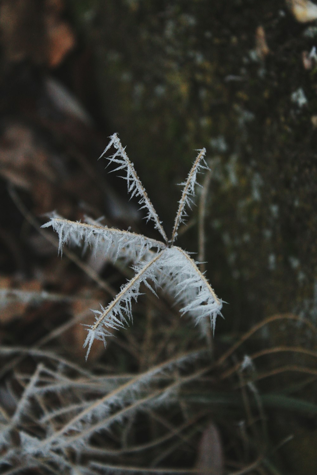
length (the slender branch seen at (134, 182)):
37 millimetres
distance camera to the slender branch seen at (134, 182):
183 millimetres
